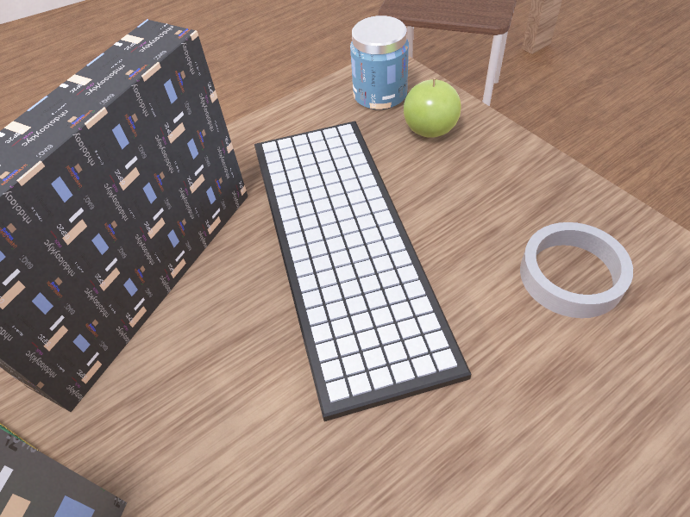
> What's the distance to the spot at pixel x=649, y=198 from the camera position?
179.0 cm.
> what's the real distance the keyboard at pixel x=354, y=275 to the jar at pixel x=379, y=62
27.9 cm.
> Need depth of the box at pixel x=108, y=205 from the camera.
41.8 cm.
